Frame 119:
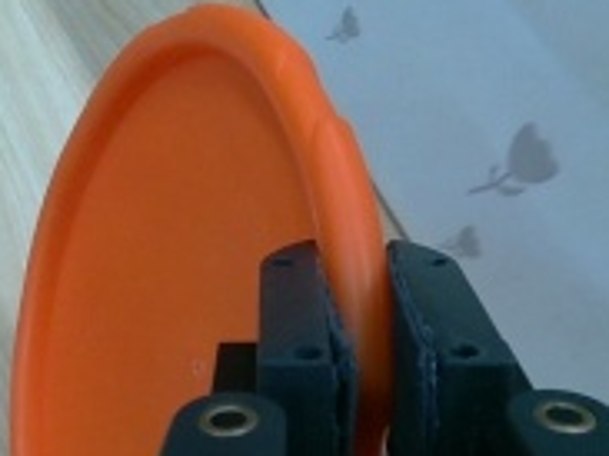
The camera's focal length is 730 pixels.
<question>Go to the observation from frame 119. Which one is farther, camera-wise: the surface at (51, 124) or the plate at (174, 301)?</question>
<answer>The surface at (51, 124) is deeper.</answer>
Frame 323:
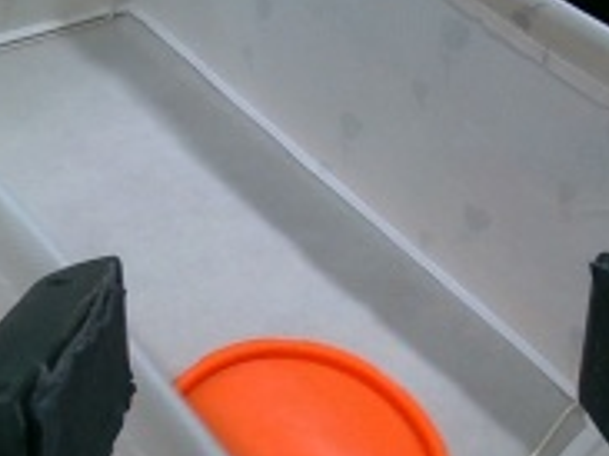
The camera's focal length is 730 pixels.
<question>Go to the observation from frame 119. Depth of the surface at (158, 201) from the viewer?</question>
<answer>Maybe 0.187 m.</answer>
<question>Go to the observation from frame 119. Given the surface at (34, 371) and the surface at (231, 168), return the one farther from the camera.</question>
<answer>The surface at (34, 371).</answer>
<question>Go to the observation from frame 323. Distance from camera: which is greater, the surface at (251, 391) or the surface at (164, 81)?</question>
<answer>Probably the surface at (164, 81).</answer>
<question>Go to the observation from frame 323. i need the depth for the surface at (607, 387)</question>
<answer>I'd estimate 0.095 m.</answer>
